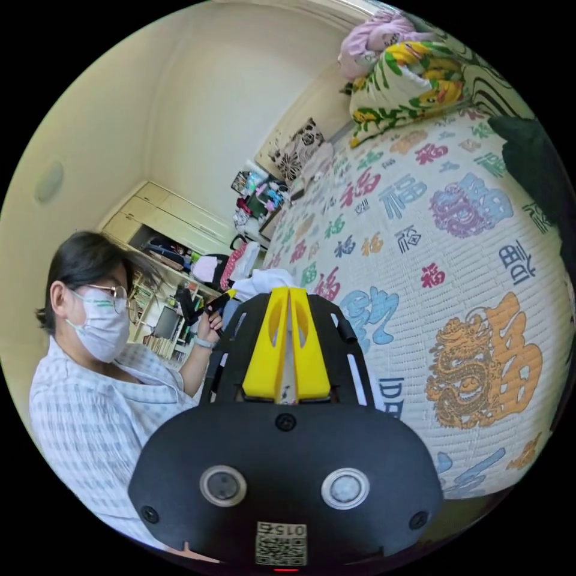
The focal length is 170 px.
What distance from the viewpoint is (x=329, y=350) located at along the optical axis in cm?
7.3

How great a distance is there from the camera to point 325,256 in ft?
1.668

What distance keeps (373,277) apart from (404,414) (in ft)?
0.829

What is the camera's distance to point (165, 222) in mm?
2059

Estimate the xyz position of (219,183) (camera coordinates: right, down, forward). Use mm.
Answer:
(-1001, -1607, 2093)

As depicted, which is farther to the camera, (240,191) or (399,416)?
(240,191)

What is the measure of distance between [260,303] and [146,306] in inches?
113.50

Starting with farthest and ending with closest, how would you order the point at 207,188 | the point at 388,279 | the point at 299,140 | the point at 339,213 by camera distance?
the point at 207,188 > the point at 299,140 > the point at 339,213 > the point at 388,279

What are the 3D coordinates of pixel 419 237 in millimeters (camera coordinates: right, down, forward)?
(250, -102, 252)

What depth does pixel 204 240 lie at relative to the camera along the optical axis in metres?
2.351

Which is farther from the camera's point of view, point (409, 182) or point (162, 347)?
point (162, 347)

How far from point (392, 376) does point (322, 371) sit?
219mm

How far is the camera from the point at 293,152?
48.45 inches

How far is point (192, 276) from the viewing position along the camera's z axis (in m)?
2.191

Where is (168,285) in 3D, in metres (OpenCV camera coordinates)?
(-1.922, -0.098, 2.367)

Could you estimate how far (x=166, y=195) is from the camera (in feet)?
6.972

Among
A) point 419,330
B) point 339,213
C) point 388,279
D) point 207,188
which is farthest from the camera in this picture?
point 207,188

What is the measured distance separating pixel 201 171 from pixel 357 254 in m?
2.700

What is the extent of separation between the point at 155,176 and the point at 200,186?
95.5 centimetres

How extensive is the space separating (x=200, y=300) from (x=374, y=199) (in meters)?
2.390

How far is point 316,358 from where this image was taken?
0.228 ft

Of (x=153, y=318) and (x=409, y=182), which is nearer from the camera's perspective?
(x=409, y=182)

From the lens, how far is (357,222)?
0.436 metres
